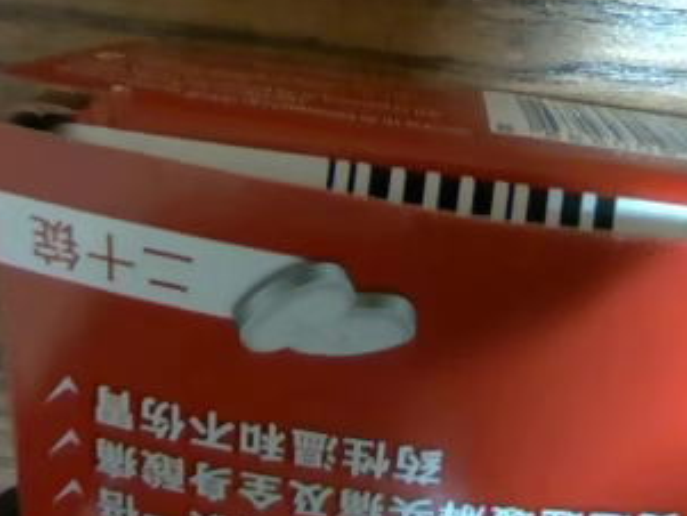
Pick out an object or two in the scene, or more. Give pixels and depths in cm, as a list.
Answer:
- red carton (473, 414): 5.5 cm

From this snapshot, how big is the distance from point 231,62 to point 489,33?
26mm

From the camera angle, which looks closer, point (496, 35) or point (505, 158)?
point (505, 158)

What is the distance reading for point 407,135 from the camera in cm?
5.2

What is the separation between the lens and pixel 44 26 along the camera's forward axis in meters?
0.084

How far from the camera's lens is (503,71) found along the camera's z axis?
0.077 metres

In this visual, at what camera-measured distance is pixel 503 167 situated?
49mm

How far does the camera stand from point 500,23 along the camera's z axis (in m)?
0.075

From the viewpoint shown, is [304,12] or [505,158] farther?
[304,12]

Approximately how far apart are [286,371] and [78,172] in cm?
2.0

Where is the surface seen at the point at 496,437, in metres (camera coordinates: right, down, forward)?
(0.012, 0.014, 0.056)

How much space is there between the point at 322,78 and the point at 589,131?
0.027 meters

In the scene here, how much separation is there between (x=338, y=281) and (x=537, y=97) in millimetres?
37

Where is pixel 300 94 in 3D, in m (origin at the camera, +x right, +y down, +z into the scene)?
(-0.003, -0.014, 0.062)

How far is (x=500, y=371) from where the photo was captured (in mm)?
53

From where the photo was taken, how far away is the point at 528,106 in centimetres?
6.9

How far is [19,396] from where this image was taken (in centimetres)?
6.3
